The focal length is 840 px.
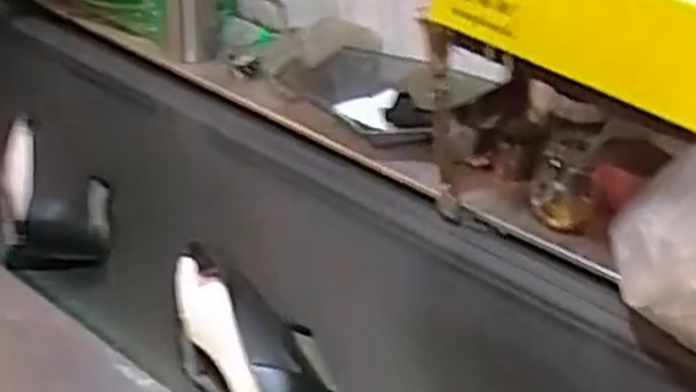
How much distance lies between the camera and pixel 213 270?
33.83 inches

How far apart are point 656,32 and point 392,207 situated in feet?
1.540

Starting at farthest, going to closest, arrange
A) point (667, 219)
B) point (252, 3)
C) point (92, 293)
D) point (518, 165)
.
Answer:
point (252, 3)
point (518, 165)
point (92, 293)
point (667, 219)

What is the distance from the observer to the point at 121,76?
4.479ft

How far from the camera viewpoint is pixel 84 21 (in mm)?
1505

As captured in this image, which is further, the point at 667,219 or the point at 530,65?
the point at 530,65

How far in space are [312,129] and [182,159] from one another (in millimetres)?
213

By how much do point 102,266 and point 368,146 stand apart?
0.413m

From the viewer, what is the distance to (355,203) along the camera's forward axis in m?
1.246

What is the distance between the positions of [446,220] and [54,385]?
548 millimetres

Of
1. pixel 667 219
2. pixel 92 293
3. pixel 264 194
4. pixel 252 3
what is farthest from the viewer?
pixel 252 3

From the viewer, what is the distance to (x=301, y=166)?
1236 millimetres

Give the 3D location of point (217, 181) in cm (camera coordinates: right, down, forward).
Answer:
(-20.3, -2.2, 132.9)

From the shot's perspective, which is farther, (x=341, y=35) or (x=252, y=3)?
(x=252, y=3)

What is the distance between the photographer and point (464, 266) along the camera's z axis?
113.3cm

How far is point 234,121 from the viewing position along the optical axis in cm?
128.6

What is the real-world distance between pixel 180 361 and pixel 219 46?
799mm

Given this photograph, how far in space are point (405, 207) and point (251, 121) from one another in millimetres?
275

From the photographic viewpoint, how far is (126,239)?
1.502m

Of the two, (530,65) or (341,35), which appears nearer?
(530,65)

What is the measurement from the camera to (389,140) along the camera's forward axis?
48.03 inches

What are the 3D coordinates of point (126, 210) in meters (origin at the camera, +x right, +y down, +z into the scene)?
(-0.380, 0.026, 1.474)

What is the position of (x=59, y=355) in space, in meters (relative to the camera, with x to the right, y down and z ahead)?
(-0.278, 0.155, 0.828)
